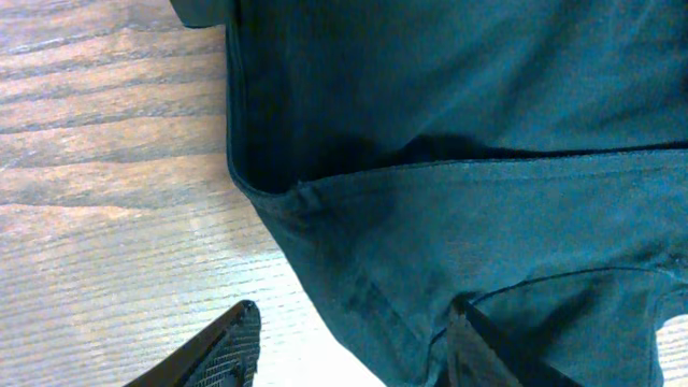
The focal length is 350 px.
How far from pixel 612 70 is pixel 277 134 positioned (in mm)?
141

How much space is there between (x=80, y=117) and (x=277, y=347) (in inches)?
4.87

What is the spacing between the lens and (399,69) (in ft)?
0.456

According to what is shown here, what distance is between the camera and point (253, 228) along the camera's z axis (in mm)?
145

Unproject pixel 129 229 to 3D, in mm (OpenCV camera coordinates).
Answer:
(-89, 15, 142)

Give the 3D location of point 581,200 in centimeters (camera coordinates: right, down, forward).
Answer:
(10.1, 0.3, 14.9)

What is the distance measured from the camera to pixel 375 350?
0.150 metres

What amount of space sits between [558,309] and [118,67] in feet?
0.688

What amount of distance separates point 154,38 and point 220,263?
9.3cm

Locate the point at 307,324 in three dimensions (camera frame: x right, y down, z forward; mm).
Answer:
(-17, 57, 152)

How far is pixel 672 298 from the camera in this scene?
0.155 m

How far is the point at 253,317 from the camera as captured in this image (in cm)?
9.1

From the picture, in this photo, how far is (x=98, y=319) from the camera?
147 millimetres

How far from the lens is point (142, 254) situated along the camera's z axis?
5.67 inches

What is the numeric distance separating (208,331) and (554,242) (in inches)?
5.57

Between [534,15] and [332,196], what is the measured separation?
10.9 cm

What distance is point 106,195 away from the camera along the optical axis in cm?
14.0

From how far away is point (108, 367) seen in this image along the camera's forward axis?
15.0cm
